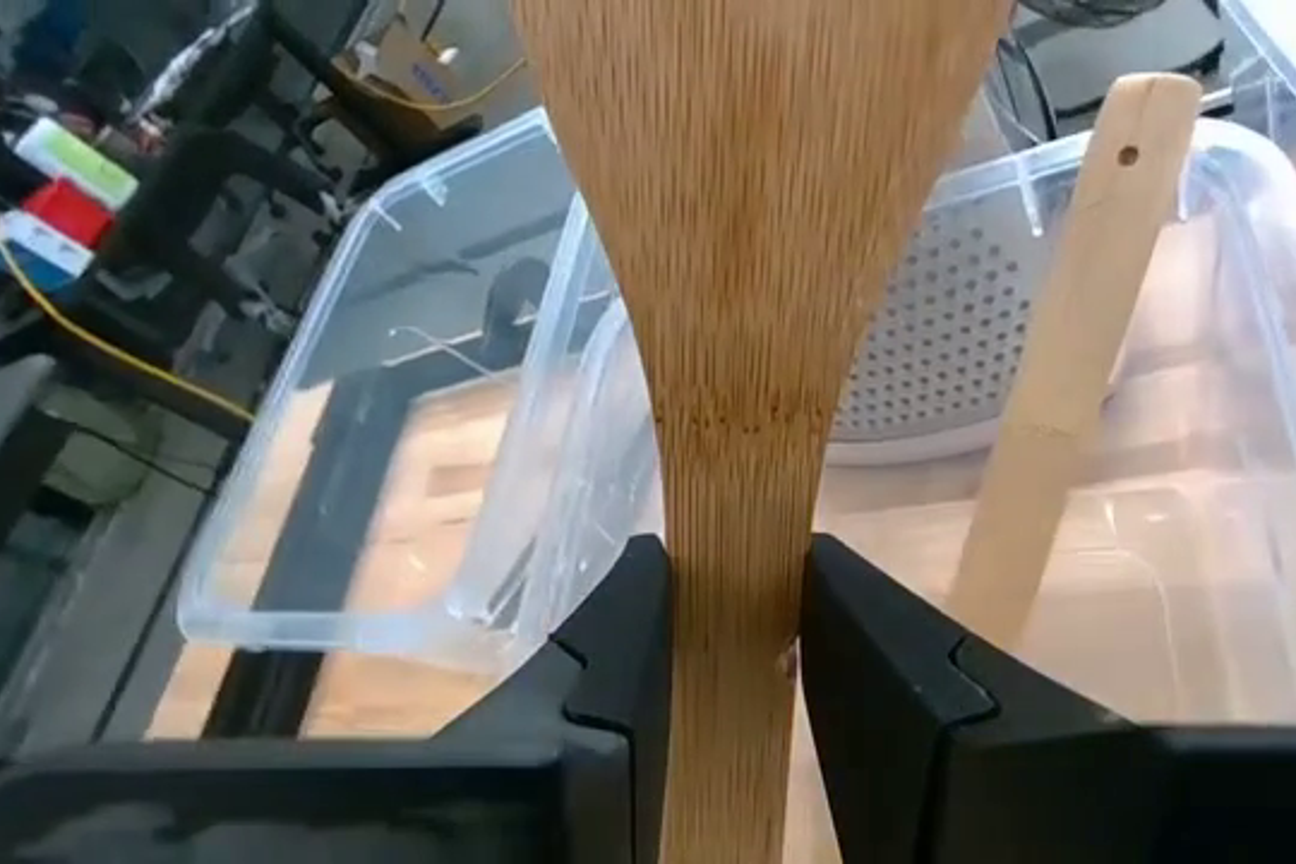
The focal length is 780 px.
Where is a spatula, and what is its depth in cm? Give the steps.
Pixel: (1129, 169)
Edges: (1027, 339), (1111, 368)
Size in pixels = sqrt((1111 - 1027)^2 + (368 - 339)^2) = 89 px
Actual size ≈ 2.0 cm
Distance = focal length * actual size / size in pixels = 780 * 2.0 / 89 = 17.5 cm
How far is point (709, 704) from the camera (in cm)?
9.9
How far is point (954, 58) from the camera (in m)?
0.077
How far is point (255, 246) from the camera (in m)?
3.515
